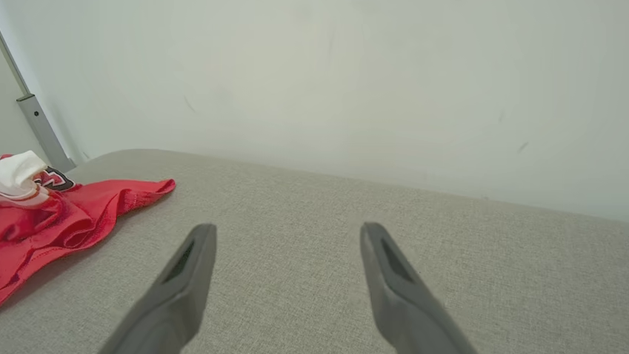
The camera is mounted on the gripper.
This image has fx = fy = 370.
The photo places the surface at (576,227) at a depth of 326 millimeters.
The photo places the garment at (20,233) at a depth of 345 millimeters.
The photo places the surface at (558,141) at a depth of 448 millimeters.
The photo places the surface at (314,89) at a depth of 558 millimeters.
